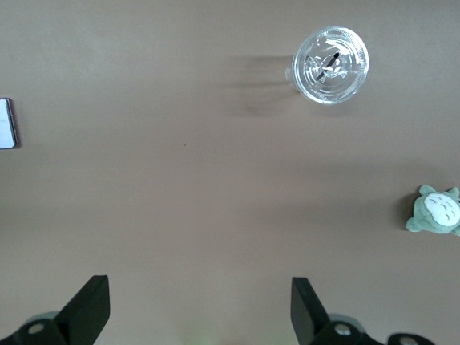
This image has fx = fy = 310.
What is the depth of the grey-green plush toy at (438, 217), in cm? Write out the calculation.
Actual span ≈ 7.4 cm
Opposite edges: (437, 233), (441, 192)
Span in the image = √((441 - 437)² + (233 - 192)²) = 41 px
Distance = focal length · actual span / span in the image = 310 · 7.4 / 41 = 56.0 cm
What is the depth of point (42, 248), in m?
0.61
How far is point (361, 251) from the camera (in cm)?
63.4
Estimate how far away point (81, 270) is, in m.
0.63
